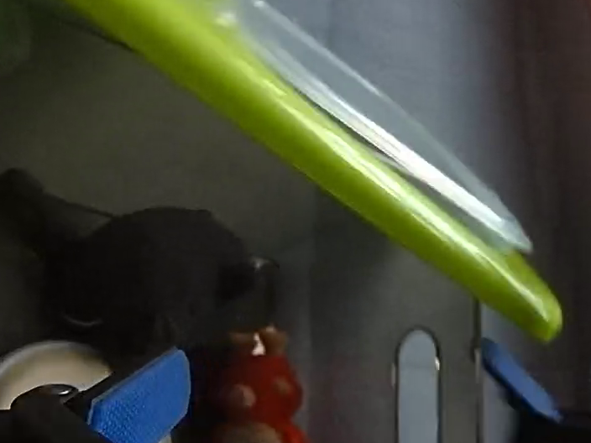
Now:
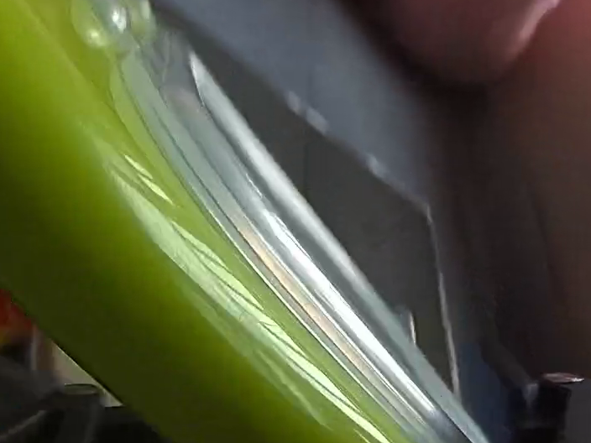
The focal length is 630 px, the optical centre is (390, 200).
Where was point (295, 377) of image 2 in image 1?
moved
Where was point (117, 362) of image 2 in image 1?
on the gripper
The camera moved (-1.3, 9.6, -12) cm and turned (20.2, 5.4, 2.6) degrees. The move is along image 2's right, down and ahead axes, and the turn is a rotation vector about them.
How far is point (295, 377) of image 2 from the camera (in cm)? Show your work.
In image 1: it moved, so can't triangulate
Estimated depth ~ 7.0 cm
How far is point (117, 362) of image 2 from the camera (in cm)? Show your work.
In image 1: it moves with the camera, so can't triangulate
Estimated depth ~ 6.3 cm
